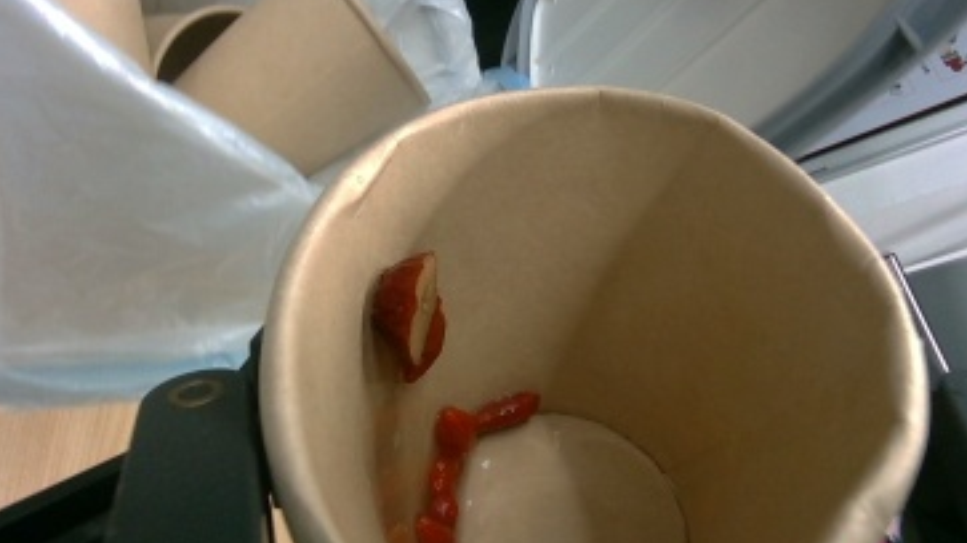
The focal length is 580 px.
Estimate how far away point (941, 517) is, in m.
0.06
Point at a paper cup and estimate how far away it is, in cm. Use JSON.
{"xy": [669, 294], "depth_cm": 11.1}
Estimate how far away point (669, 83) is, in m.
0.20
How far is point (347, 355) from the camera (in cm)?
8.2
